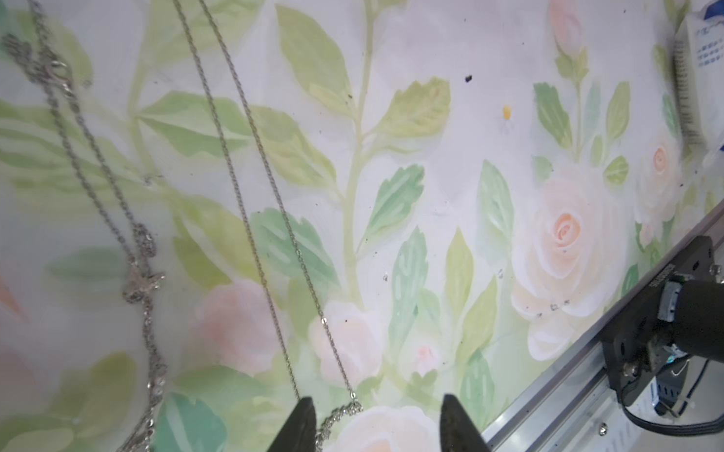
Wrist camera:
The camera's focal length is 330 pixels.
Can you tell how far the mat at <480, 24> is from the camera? Estimated at 19.3 cm.
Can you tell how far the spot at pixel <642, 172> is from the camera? Estimated at 27.6 cm.
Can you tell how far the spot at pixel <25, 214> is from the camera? Estimated at 11.3 cm.
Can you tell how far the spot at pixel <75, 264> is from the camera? Estimated at 11.9 cm.
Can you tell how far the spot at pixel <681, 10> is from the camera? Estimated at 29.9 cm.
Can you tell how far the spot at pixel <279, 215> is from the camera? Estimated at 14.7 cm.
